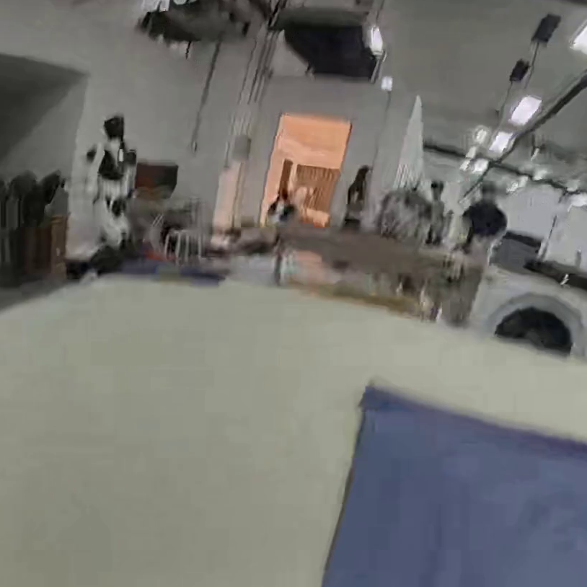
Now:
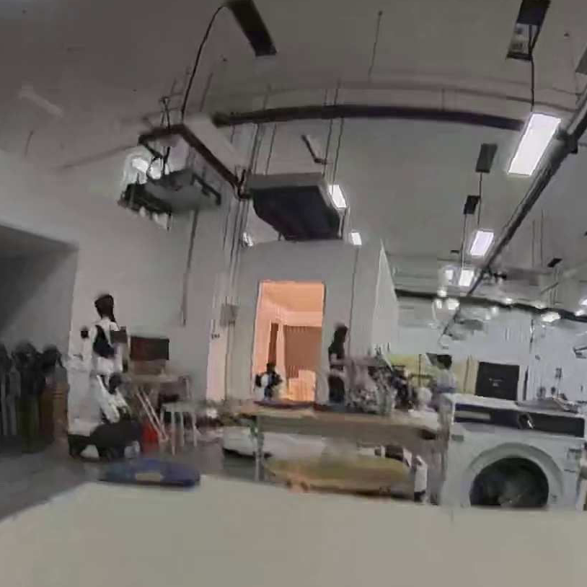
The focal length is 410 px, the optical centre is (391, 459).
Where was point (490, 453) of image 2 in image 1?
[521, 299]
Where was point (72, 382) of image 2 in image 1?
[73, 208]
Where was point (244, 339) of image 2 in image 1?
[258, 170]
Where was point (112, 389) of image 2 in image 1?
[116, 213]
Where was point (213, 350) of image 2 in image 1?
[223, 180]
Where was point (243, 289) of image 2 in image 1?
[262, 121]
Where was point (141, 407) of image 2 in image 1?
[145, 234]
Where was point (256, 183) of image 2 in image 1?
[290, 15]
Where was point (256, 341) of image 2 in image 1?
[270, 174]
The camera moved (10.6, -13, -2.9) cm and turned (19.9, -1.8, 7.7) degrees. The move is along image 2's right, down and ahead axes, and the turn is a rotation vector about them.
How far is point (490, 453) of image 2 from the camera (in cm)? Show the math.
Match in image 1: (521, 299)
Lens distortion: too large to triangulate
Depth ≈ 166.8 cm
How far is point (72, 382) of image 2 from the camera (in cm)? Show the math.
Match in image 1: (73, 208)
Lens distortion: too large to triangulate
Depth ≈ 382.7 cm
